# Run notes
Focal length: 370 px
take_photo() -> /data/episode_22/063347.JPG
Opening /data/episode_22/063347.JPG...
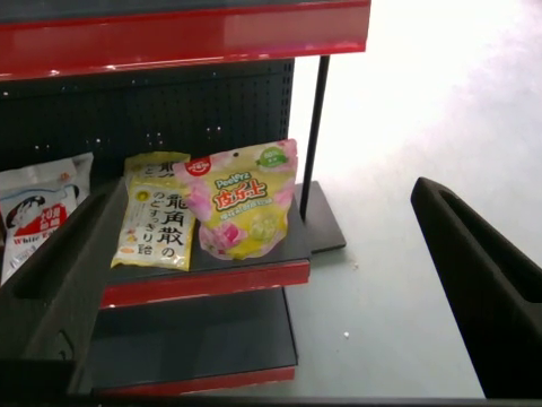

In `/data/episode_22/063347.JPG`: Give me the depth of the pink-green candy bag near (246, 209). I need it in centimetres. 56.3 cm.
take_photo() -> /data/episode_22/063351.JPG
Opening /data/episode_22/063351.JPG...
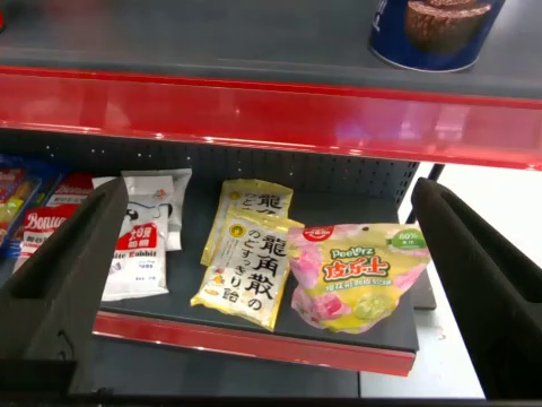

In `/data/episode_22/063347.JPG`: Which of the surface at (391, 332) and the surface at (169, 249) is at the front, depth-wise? The surface at (169, 249).
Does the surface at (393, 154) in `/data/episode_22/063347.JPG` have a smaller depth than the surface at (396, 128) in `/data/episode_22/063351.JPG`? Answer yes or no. No.
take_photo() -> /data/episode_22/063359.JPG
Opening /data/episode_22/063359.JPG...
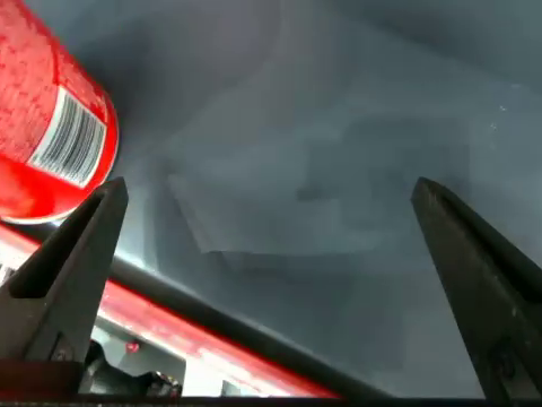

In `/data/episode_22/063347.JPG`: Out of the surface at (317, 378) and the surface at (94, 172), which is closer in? The surface at (94, 172).
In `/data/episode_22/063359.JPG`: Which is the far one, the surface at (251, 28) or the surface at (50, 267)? The surface at (251, 28).
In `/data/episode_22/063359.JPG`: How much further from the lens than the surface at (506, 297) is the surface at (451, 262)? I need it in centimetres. 2.1 cm.
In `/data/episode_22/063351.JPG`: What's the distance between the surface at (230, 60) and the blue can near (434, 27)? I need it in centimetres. 11.2 cm.
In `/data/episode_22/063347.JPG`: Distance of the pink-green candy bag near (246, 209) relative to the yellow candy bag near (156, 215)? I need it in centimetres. 18.8 cm.
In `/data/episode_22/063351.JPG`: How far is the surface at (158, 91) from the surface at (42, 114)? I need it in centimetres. 8.4 cm.
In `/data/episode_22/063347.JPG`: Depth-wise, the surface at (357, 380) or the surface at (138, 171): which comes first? The surface at (138, 171).
